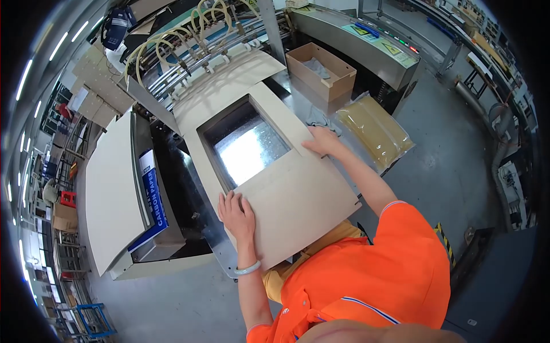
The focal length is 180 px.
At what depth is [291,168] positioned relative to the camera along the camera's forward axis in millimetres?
492

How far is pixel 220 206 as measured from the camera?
474 mm

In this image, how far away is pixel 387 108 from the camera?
1.964 feet

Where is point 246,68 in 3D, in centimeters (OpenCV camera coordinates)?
(-10.9, -43.1, 61.8)

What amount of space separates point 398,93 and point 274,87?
0.54m

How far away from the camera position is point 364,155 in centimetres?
54.0

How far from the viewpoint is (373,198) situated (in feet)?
1.19

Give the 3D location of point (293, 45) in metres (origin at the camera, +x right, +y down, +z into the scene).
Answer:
(0.103, -0.652, 0.715)

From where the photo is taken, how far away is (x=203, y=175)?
53.0cm

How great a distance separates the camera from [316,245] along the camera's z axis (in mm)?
517

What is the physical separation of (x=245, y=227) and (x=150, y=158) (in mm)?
341

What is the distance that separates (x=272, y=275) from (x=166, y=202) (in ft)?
1.38

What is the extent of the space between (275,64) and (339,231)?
2.147ft

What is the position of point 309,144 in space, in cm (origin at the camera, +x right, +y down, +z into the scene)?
(9.9, -8.3, 47.7)

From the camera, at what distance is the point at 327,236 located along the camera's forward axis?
0.51 m

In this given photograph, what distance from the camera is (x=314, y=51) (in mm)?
626
